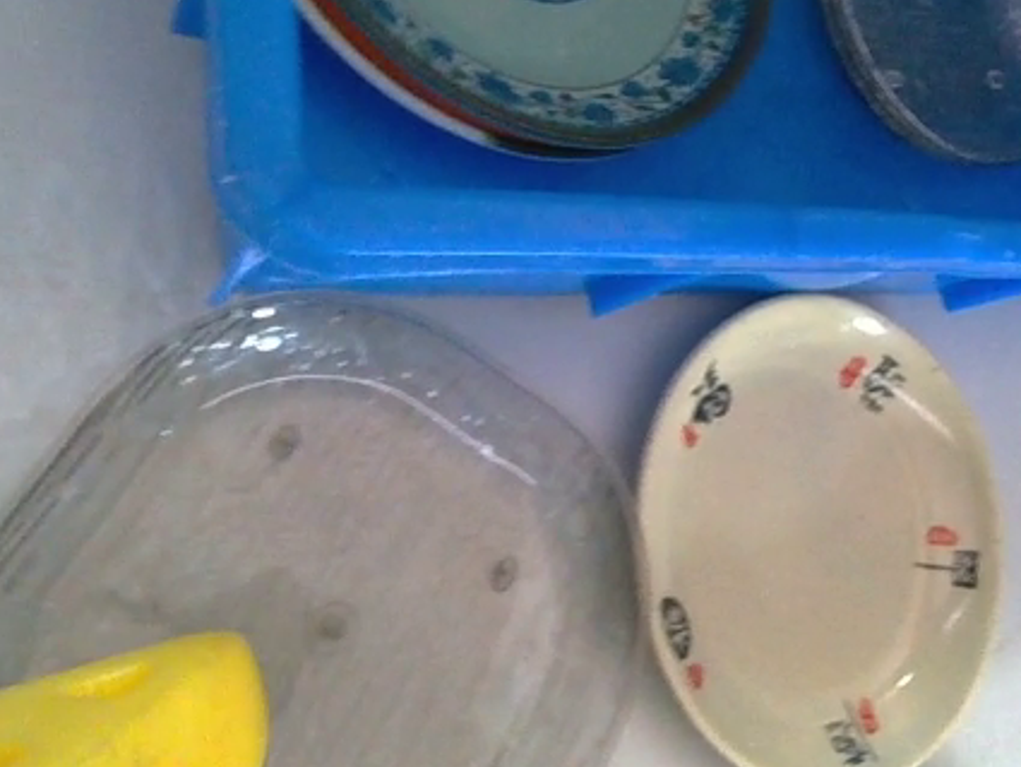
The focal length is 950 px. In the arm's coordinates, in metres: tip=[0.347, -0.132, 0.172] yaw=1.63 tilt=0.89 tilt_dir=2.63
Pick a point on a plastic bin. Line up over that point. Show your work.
Plastic bin: at (750, 222)
Going straight down, the gripper lands at: (297, 628)
Error right in the image ≈ 0.059 m
Error up in the image ≈ 0.080 m
Image right, in the arm's axes = (cos(yaw), sin(yaw)) = (cos(1.63), sin(1.63)) = (-0.059, 0.998)
Image up, in the arm's axes = (-sin(yaw), cos(yaw)) = (-0.998, -0.059)
Move = error right × image right + error up × image up = 0.059 × (-0.059, 0.998) + 0.080 × (-0.998, -0.059) = (-0.083, 0.054) m
Goal = tip + move = (0.347, -0.132) + (-0.083, 0.054) = (0.264, -0.078) m
Length of the move = √((-0.083)² + 0.054²) = 0.099 m
Lined up to begin with (within 0.02 m)? 0.099 ≥ 0.02, so no
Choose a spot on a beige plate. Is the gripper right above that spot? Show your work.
Beige plate: at (822, 534)
Going straight down, the gripper lands at: (297, 628)
Error right in the image ≈ 0.165 m
Error up in the image ≈ 0.025 m
Image right, in the arm's axes = (cos(yaw), sin(yaw)) = (cos(1.63), sin(1.63)) = (-0.059, 0.998)
Image up, in the arm's axes = (-sin(yaw), cos(yaw)) = (-0.998, -0.059)
Move = error right × image right + error up × image up = 0.165 × (-0.059, 0.998) + 0.025 × (-0.998, -0.059) = (-0.035, 0.163) m
Goal = tip + move = (0.347, -0.132) + (-0.035, 0.163) = (0.312, 0.031) m
Length of the move = √((-0.035)² + 0.163²) = 0.167 m
Lined up (within 0.02 m)? 0.167 ≥ 0.02, so no
